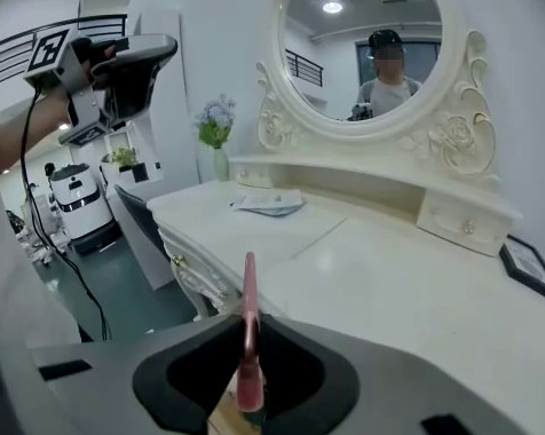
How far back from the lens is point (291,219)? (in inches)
12.7
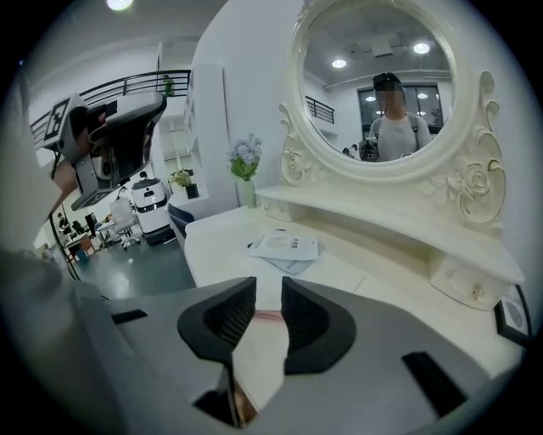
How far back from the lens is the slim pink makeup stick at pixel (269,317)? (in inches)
5.8
